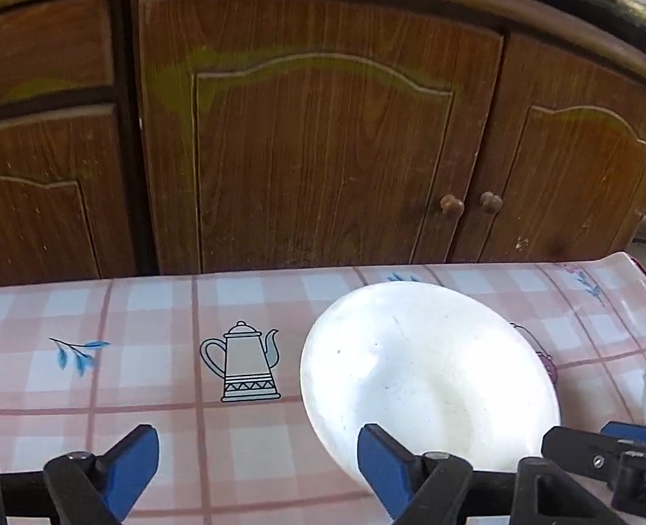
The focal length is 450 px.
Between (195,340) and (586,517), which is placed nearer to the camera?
(586,517)

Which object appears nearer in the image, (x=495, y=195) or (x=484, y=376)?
(x=484, y=376)

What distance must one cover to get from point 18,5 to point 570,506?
499 millimetres

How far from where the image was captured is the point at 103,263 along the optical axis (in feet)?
1.633

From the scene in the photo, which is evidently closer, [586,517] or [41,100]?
[586,517]

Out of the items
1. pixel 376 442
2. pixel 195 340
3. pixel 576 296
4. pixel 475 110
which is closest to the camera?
pixel 376 442

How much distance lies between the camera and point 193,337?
288 mm

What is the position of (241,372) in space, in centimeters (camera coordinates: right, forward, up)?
(-5.1, 27.1, -6.9)

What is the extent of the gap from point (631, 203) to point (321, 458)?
2.108 feet

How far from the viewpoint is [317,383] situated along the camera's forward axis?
21.1cm

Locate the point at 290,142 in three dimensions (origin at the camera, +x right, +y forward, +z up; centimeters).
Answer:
(-3.1, 44.9, 12.4)

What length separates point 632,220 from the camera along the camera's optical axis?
1.994 ft

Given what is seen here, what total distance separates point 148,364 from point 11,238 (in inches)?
12.89

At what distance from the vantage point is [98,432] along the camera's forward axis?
0.220m

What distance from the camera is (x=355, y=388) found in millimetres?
249

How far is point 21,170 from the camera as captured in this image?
0.399 m

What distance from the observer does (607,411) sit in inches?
11.37

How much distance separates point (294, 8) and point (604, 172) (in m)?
0.466

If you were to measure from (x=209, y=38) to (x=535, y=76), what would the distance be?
1.156ft

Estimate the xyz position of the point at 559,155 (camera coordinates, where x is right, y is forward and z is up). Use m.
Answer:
(0.310, 0.515, 0.148)

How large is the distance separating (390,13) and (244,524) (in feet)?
1.422

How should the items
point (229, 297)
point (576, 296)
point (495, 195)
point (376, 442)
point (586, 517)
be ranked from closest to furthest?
point (586, 517) → point (376, 442) → point (229, 297) → point (576, 296) → point (495, 195)

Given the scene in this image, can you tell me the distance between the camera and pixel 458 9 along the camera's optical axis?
39.0 centimetres
